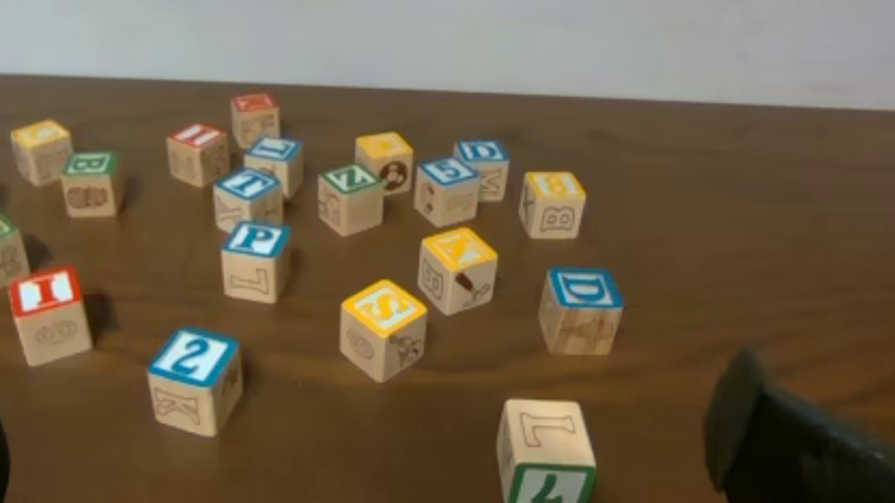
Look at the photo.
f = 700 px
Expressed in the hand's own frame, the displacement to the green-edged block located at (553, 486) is 0.07 m right, 0.13 m down and 0.12 m forward.
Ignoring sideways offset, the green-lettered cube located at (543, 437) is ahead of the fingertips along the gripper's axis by 0.12 m.
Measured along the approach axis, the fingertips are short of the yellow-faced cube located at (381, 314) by 0.19 m.
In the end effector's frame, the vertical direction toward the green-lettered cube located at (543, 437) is down.
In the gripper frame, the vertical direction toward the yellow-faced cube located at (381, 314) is down.
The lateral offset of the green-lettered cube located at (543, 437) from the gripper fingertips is 0.07 m right.
